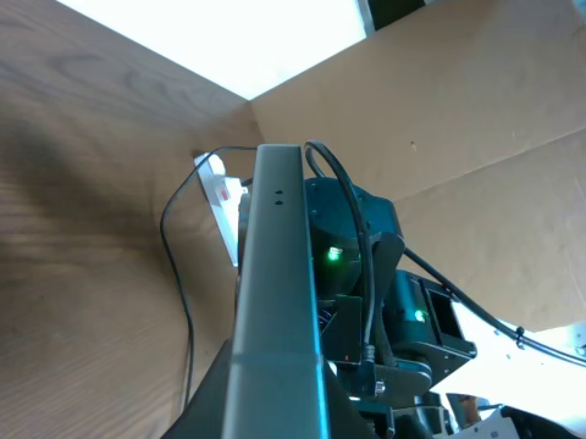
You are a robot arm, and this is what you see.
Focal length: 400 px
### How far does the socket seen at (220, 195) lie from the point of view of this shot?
about 681 mm

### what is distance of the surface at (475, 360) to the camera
about 277 mm

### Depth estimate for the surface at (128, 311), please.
about 433 mm

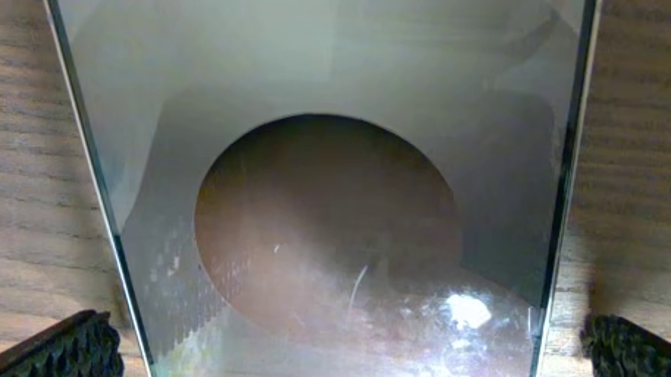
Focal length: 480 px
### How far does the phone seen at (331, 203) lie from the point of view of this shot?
about 83 mm

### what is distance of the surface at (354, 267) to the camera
about 88 mm

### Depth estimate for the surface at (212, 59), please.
about 73 mm

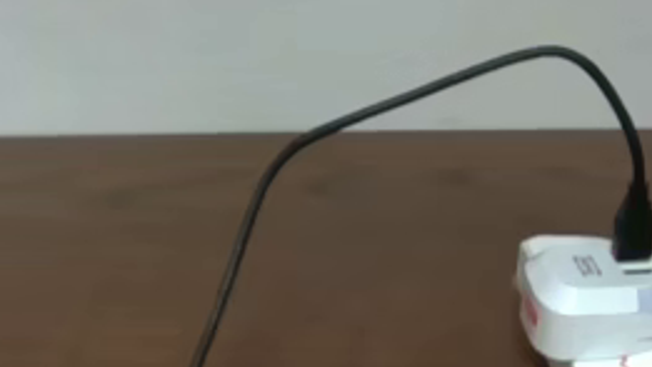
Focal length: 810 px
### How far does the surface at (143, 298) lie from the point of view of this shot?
about 435 mm

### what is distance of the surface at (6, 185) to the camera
about 562 mm

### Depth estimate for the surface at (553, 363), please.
about 360 mm

